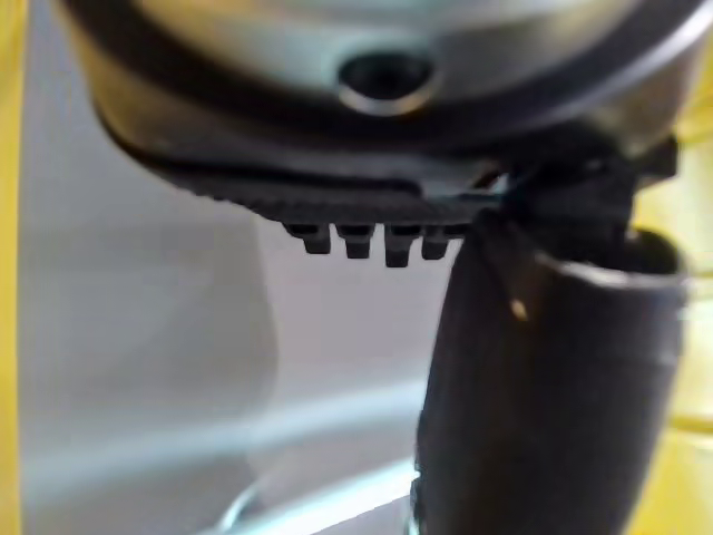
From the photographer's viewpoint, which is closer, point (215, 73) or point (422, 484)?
point (215, 73)

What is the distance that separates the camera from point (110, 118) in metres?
0.05

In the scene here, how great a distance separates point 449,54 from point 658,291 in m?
0.04

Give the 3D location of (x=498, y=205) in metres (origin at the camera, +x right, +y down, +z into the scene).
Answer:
(0.021, -0.013, 0.054)

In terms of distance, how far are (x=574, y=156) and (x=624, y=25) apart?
1.6 cm

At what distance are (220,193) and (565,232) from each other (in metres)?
0.06

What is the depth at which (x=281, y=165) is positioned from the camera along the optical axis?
0.179 feet

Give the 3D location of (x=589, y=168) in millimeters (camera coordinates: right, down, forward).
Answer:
(30, -16, 46)

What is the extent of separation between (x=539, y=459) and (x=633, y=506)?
0.01 meters

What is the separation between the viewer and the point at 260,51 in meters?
0.04

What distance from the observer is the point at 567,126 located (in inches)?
1.63

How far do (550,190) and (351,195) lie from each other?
0.106 ft

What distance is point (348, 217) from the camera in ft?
0.24

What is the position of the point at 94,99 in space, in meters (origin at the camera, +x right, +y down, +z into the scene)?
(-0.038, -0.026, 0.045)

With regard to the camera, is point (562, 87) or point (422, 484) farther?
point (422, 484)

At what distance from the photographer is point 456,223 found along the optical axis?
73 mm

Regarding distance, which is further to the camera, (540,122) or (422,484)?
(422,484)

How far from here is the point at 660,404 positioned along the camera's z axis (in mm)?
38

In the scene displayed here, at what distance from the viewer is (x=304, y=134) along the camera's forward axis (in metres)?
0.05

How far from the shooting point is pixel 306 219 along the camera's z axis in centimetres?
7.7
